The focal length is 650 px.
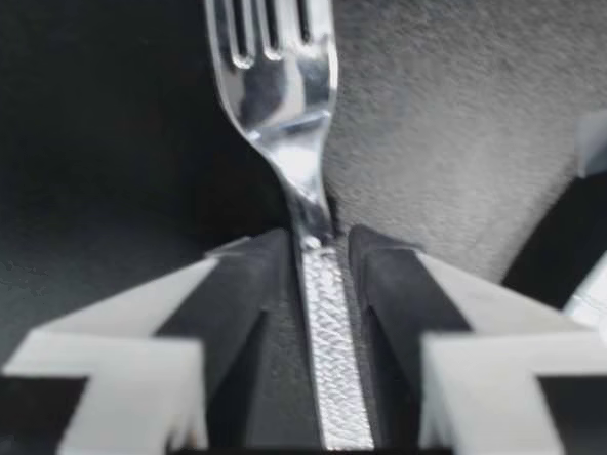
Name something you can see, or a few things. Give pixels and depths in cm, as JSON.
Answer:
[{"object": "fork", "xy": [282, 80], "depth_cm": 12.9}]

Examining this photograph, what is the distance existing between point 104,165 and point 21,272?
0.031 m

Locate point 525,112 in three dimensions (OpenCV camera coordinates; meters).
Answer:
(0.057, -0.029, 0.167)

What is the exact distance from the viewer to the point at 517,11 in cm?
15.3

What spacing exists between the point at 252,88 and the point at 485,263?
3.63 inches

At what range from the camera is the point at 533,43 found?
0.520 ft

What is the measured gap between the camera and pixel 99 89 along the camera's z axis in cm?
13.2

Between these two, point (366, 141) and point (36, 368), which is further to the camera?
point (366, 141)

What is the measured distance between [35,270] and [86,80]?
0.146 feet

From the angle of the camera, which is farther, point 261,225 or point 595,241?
point 595,241

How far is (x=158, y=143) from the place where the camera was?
0.462 ft

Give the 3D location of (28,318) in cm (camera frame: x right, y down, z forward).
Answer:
(-6.3, 2.1, 15.0)

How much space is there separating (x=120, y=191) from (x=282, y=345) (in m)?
0.061

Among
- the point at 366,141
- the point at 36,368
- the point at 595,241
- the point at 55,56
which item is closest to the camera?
the point at 36,368

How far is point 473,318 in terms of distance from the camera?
7.5 centimetres

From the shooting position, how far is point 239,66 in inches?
5.05

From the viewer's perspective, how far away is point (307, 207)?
144mm

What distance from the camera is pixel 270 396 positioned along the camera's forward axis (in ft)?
0.602
